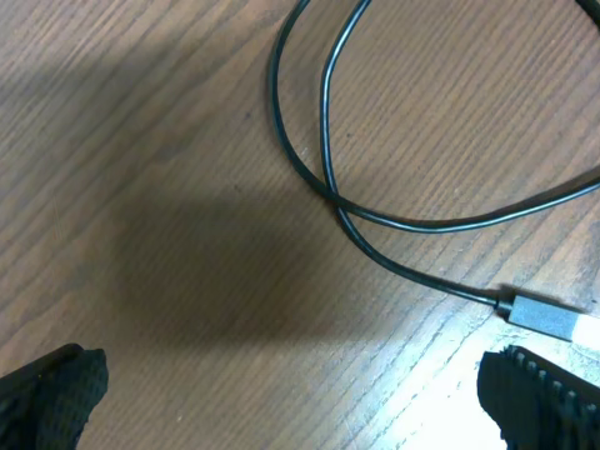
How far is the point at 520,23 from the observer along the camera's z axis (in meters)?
0.201

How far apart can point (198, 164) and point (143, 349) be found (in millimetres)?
98

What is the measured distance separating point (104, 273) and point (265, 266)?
0.283 ft

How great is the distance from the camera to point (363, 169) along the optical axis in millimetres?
201

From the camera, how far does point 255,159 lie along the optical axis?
0.684ft

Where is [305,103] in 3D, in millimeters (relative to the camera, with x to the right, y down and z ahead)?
(3, -63, 209)

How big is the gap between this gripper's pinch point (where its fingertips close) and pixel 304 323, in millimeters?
101

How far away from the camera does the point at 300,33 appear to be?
0.214 meters

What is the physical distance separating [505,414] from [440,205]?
12.1cm

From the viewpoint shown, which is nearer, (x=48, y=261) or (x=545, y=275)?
(x=545, y=275)

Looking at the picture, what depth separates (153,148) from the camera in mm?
216

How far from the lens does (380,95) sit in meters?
0.205

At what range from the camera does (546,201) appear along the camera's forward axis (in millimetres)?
187

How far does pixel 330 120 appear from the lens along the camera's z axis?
0.206 meters

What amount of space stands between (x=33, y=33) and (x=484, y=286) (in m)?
0.284

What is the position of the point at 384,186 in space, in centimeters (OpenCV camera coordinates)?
(4.1, -1.9, 19.9)

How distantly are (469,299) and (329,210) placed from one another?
0.077 metres

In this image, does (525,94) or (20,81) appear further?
(20,81)

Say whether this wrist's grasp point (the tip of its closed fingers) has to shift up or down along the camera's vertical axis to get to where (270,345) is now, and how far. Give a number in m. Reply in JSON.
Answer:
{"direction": "down", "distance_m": 0.024}

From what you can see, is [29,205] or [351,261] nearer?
[351,261]

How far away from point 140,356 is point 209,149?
111 mm

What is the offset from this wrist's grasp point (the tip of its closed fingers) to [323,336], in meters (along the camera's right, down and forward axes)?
(0.013, 0.019, 0.099)

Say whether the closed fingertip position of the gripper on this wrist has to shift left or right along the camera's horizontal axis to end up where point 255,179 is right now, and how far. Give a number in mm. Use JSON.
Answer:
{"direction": "left", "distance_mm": 21}

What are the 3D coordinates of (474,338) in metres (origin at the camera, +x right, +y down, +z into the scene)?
(0.080, 0.052, 0.186)

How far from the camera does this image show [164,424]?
0.647 feet
